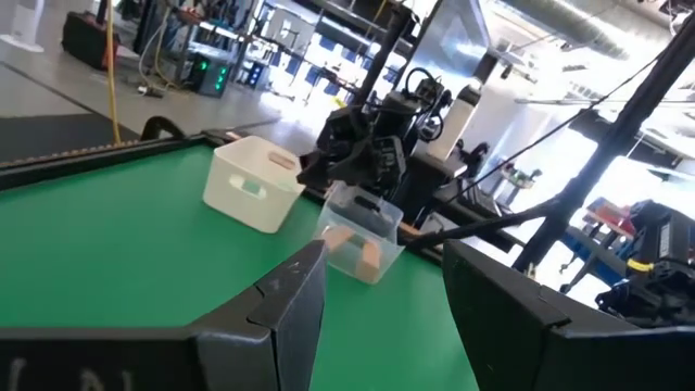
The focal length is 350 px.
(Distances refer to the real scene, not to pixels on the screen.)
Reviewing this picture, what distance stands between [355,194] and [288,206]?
206 millimetres

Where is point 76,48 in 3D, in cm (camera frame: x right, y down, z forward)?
(-274.9, -151.0, 349.1)

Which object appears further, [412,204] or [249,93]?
[249,93]

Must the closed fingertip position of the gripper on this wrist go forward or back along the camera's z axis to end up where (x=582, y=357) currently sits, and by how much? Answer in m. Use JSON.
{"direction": "back", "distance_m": 0.061}

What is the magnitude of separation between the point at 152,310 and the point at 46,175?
0.232 metres

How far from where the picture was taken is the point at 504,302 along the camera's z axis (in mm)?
69

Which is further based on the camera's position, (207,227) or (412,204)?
(412,204)

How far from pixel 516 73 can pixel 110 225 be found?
17.439 feet

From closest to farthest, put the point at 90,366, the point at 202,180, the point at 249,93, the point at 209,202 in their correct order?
the point at 90,366
the point at 209,202
the point at 202,180
the point at 249,93

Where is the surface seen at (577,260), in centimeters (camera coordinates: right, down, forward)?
(273.1, 73.9, 420.0)

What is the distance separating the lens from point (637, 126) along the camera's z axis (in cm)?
62.9

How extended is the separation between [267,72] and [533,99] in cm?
368.2

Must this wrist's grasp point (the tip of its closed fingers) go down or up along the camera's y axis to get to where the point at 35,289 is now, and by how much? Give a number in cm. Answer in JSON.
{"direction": "down", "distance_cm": 5.5}

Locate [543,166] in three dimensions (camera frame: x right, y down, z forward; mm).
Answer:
(2549, -423, 4615)

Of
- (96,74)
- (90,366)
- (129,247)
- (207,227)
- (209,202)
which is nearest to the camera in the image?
(90,366)

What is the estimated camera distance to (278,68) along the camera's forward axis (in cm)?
490.7

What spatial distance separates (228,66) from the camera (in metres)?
4.623

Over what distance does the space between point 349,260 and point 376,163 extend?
0.153m

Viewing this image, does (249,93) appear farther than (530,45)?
Yes

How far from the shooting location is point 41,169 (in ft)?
1.304

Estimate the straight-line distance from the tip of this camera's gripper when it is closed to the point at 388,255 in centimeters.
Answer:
42.7

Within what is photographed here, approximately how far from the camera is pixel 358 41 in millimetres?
4648

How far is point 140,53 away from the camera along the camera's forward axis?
403.3 centimetres

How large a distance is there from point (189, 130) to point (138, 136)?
62.2 centimetres

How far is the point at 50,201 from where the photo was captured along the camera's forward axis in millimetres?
380

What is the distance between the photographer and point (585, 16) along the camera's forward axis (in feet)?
11.806

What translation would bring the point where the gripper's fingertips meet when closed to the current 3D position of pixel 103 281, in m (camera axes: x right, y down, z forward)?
(-0.238, 0.058, 0.212)
